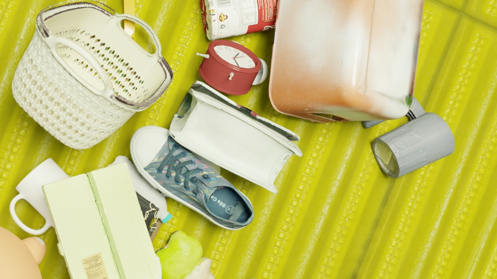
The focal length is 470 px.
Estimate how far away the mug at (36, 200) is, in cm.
76.0
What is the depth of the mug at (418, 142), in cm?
83.1
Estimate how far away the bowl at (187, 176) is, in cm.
80.1
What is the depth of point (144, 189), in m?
0.775
